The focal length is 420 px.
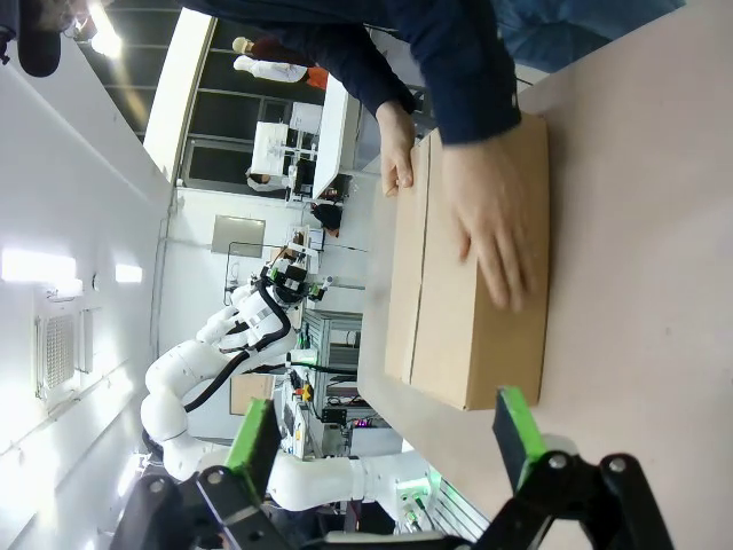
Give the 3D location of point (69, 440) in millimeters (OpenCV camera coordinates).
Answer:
(-2303, 1191, 2411)

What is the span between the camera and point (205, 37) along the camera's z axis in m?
4.605

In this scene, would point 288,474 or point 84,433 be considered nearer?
point 288,474

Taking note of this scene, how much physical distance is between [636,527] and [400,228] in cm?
58.4

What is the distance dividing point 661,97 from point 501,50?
163 millimetres

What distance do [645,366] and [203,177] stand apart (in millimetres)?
5169

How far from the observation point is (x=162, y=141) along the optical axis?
449.7 cm

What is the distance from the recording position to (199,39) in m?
4.572

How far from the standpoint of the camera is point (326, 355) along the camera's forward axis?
2.440 meters

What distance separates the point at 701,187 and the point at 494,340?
0.839ft

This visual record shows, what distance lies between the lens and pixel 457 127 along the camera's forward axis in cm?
37.4

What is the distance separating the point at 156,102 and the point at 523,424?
5.677m

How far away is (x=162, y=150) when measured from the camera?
14.771 ft

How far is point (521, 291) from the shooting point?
16.47 inches

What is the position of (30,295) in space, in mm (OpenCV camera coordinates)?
(-2124, 69, 1966)

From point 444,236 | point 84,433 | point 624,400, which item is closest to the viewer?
point 624,400

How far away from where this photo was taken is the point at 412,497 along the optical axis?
0.880 metres

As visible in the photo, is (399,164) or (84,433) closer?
(399,164)

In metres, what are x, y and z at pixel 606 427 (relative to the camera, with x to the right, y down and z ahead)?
(0.222, 0.136, 0.335)

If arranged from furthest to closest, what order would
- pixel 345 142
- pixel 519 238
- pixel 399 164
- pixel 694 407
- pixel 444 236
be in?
1. pixel 345 142
2. pixel 399 164
3. pixel 444 236
4. pixel 519 238
5. pixel 694 407

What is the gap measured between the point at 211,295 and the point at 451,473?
460.6 cm

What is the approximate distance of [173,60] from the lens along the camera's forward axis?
4497 mm
